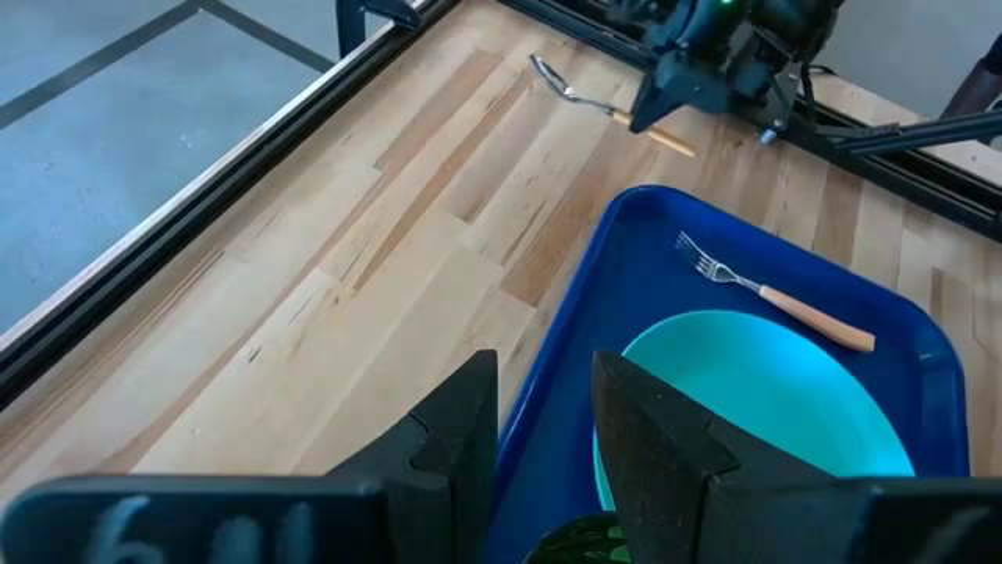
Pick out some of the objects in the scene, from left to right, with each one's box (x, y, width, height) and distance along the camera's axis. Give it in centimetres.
1. blue tray: [488, 186, 481, 378], 47.8 cm
2. turquoise plate: [593, 310, 321, 199], 43.7 cm
3. fork with wooden handle: [675, 232, 200, 120], 47.4 cm

